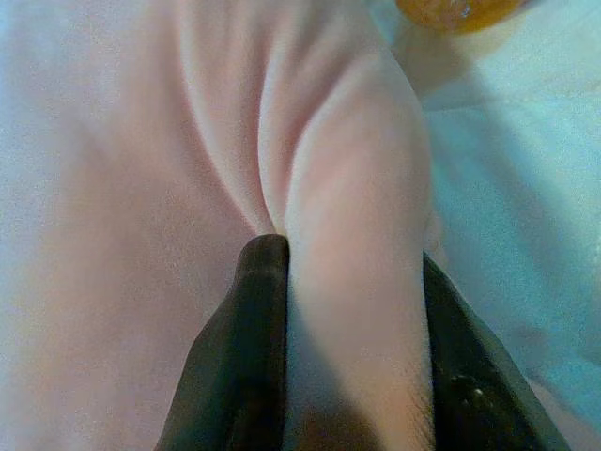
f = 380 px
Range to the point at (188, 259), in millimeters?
That's 101 millimeters.
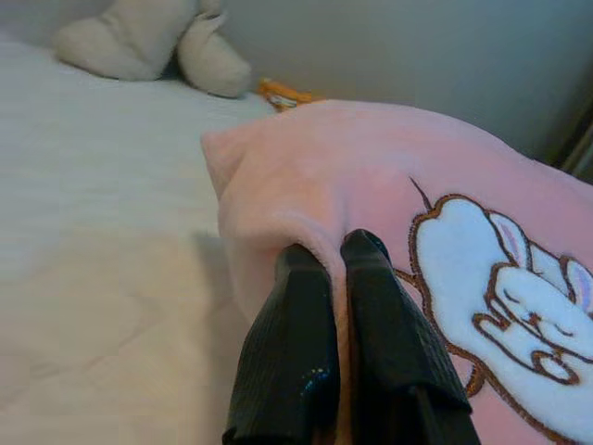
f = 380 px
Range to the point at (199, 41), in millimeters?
That's 923 millimeters.
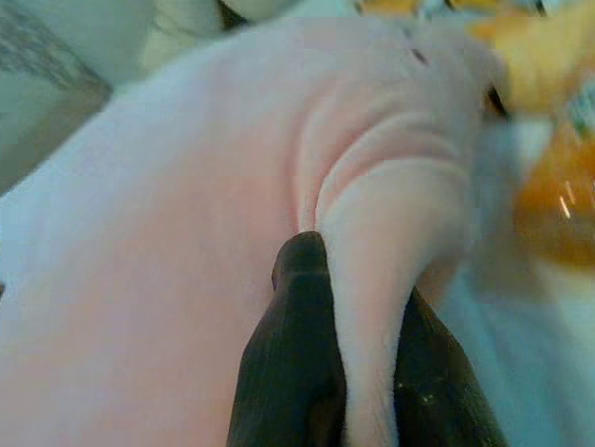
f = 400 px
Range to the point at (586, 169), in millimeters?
That's 182 millimeters.
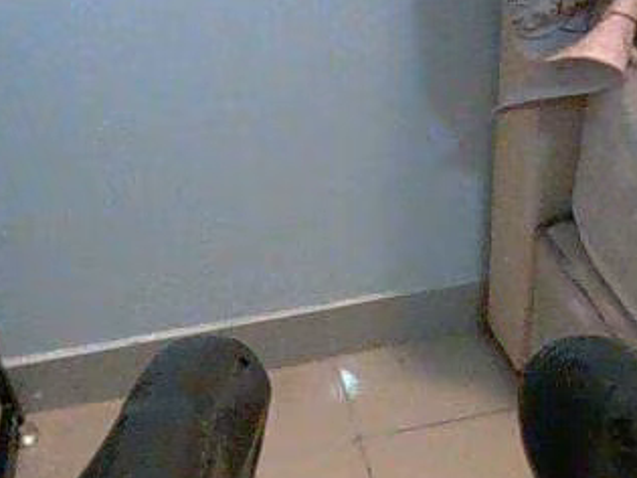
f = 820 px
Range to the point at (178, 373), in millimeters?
That's 87 millimeters.
